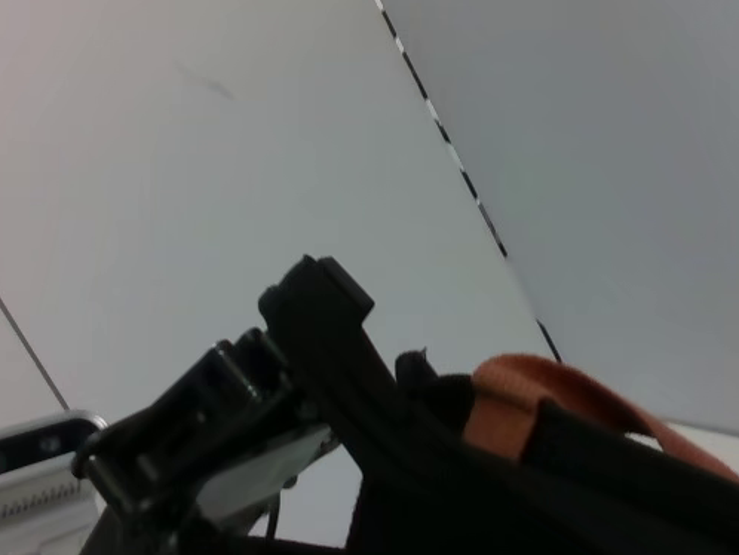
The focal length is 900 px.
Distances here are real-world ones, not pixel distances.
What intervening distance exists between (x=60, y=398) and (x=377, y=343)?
265 mm

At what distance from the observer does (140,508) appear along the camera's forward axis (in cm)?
20.8

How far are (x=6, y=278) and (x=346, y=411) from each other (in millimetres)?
585

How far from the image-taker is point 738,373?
61.9 centimetres

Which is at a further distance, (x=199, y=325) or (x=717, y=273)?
(x=199, y=325)

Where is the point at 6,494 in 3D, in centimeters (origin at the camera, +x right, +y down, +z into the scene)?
(-12.5, 7.5, 32.0)

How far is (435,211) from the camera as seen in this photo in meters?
0.82

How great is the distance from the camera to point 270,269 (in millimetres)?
775

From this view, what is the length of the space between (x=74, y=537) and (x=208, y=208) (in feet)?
1.46

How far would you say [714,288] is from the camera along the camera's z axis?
0.60 m

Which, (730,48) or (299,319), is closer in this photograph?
(299,319)

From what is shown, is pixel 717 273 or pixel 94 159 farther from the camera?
pixel 94 159

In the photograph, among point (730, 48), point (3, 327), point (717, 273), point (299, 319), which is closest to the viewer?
point (299, 319)

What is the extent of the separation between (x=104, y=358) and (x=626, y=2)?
0.47 m

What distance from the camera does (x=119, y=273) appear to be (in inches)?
28.98

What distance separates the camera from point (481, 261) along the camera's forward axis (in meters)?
0.84

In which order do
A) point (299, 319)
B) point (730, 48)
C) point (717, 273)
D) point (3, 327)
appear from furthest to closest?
1. point (3, 327)
2. point (717, 273)
3. point (730, 48)
4. point (299, 319)

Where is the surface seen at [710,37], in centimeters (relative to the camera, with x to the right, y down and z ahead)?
(18.9, -13.3, 49.4)

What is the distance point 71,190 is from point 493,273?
375mm

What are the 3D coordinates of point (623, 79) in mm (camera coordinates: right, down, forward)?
(163, -127, 574)

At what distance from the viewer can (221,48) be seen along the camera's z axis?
760 millimetres

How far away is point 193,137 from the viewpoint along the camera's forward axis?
2.473 feet

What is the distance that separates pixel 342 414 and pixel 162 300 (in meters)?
0.58
